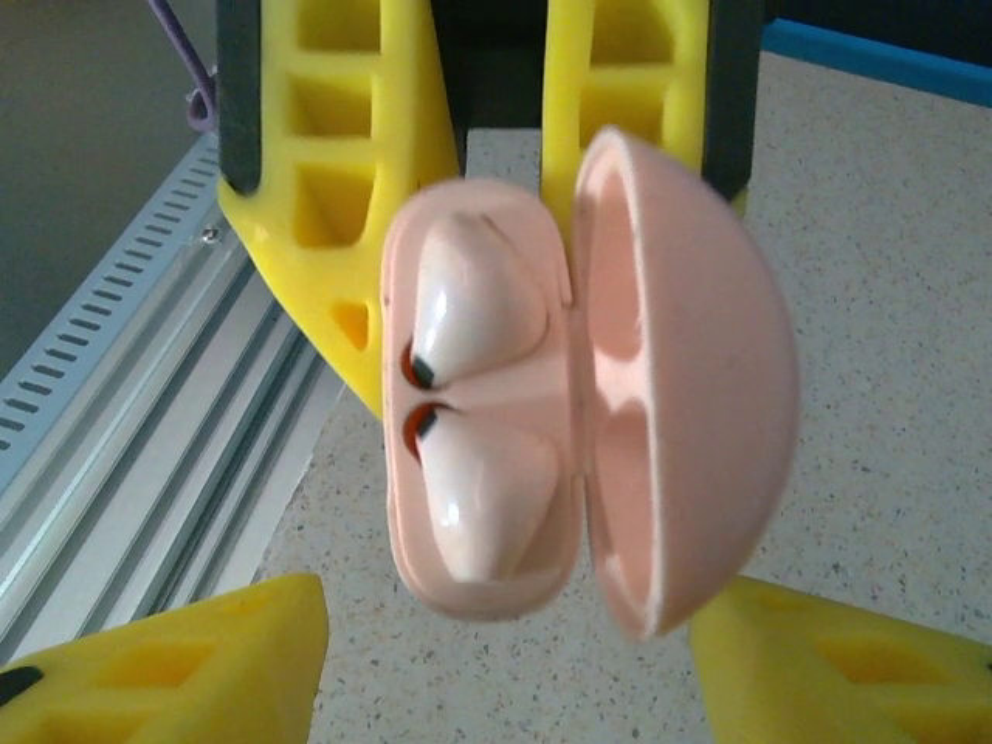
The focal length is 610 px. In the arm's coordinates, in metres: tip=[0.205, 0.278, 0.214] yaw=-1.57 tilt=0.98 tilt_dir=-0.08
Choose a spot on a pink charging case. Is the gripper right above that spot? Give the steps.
Pink charging case: pixel (484, 586)
Going straight down, the gripper lands at: (507, 603)
Gap right in the image ≈ -0.007 m
Gap up in the image ≈ -0.004 m
Image right, in the arm's axes = (cos(yaw), sin(yaw)) = (cos(-1.57), sin(-1.57)) = (0.001, -1.000)
Image up, in the arm's axes = (-sin(yaw), cos(yaw)) = (1.000, 0.001)
Move = gap right · image right + gap up · image up = -0.007 · (0.001, -1.000) + (-0.004) · (1.000, 0.001) = (-0.004, 0.007) m
New position = tip + move = (0.205, 0.278) + (-0.004, 0.007) = (0.201, 0.285) m
Length of the move = √((-0.004)² + 0.007²) = 0.008 m
Lined up (within 0.02 m)? 0.008 < 0.02, so yes
